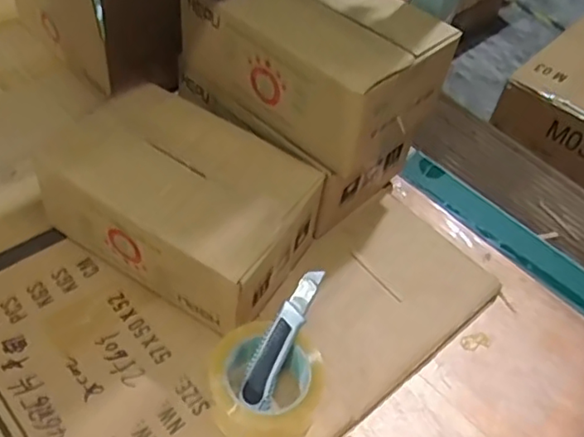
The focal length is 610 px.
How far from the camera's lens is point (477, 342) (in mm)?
694

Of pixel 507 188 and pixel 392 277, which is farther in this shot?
pixel 507 188

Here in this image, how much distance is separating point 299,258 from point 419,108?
0.733 feet

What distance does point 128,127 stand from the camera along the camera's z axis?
2.180 feet

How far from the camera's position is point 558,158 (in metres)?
1.42

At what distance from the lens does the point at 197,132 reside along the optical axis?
0.67 meters

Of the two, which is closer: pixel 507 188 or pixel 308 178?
pixel 308 178

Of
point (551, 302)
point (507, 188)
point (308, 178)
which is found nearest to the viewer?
point (308, 178)

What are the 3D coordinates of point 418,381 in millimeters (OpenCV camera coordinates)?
(136, 176, 654)

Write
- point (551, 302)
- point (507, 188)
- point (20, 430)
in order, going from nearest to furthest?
point (20, 430)
point (551, 302)
point (507, 188)

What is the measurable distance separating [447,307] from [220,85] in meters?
0.37

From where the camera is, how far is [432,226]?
2.597 ft

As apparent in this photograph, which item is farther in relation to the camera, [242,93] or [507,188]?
[507,188]

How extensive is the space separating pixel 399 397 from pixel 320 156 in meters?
0.27

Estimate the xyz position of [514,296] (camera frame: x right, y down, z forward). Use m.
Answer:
(0.269, 0.095, 0.739)

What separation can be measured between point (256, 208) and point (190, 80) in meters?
0.25

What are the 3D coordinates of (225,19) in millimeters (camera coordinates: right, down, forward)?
(-71, -215, 656)

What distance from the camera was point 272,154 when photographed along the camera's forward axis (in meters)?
0.67

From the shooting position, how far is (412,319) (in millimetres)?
687

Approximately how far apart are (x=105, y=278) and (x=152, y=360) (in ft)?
0.38

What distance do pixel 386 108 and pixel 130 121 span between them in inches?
10.96

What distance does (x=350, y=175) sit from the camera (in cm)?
65.4

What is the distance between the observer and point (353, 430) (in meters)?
0.61
